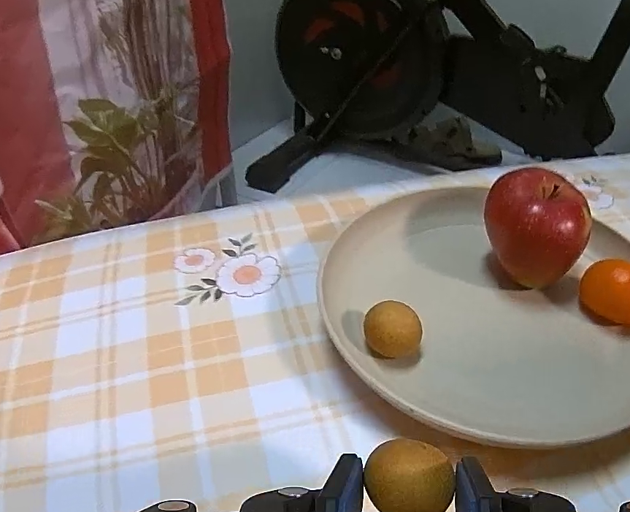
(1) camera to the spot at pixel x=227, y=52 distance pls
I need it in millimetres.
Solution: Approximately 907 millimetres
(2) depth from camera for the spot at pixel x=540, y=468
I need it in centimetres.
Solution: Approximately 20.9 centimetres
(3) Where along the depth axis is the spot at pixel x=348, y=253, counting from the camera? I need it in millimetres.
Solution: Approximately 300 millimetres
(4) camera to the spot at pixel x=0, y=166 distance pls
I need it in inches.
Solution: Approximately 21.3 inches
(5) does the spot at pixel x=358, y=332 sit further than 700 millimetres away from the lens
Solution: No
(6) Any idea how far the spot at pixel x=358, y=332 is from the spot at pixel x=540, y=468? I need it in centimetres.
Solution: Approximately 10.8 centimetres
